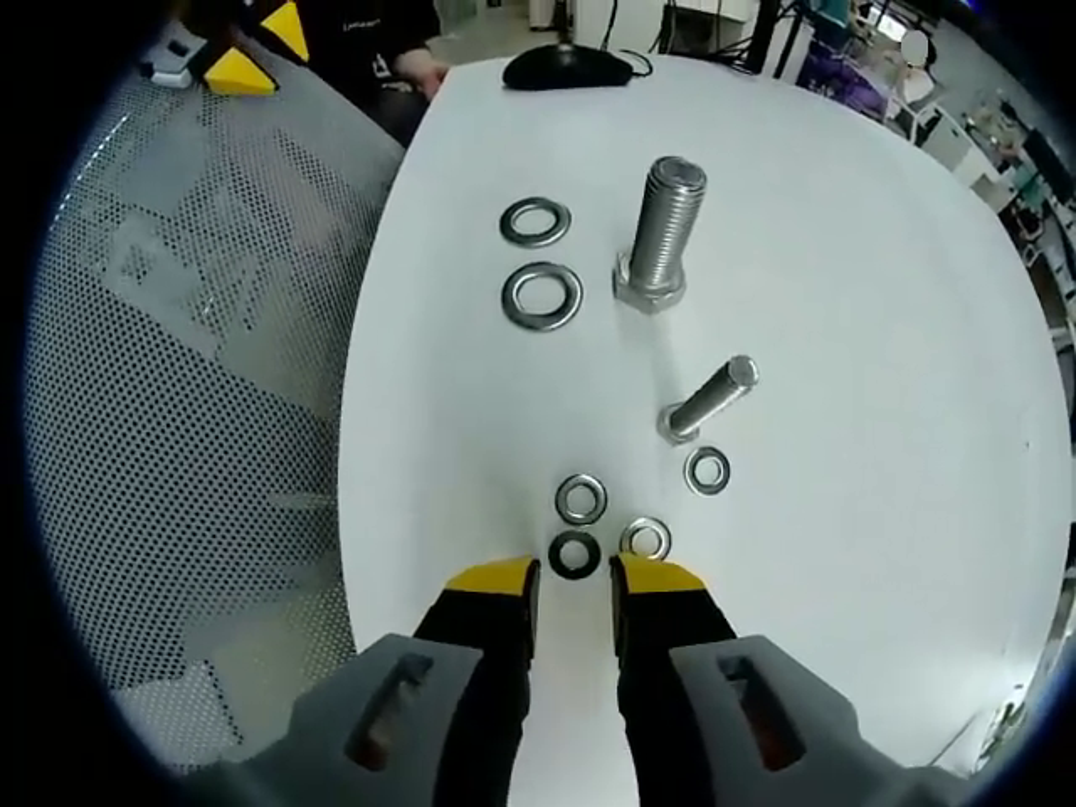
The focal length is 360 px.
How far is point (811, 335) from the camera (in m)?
0.14
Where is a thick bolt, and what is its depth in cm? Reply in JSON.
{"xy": [659, 232], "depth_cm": 10.8}
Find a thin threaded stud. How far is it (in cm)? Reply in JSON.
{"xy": [706, 400], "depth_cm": 9.4}
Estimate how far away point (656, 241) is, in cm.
11.2
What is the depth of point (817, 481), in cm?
12.4
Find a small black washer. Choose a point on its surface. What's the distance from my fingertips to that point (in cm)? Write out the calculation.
Where the fingertips would meet: at (588, 548), depth: about 12.8 cm
Small black washer: at (575, 553), depth: about 12.3 cm
Ahead = object depth - fingertip depth = 12.3 - 12.8 = -0.5 cm
Right of the fingertips: about -0.5 cm
Down from the fingertips: about 0.1 cm
Distance = sqrt(ahead^2 + right^2 + down^2) = sqrt((-0.5)^2 + (-0.5)^2 + 0.1^2) = 0.7 cm
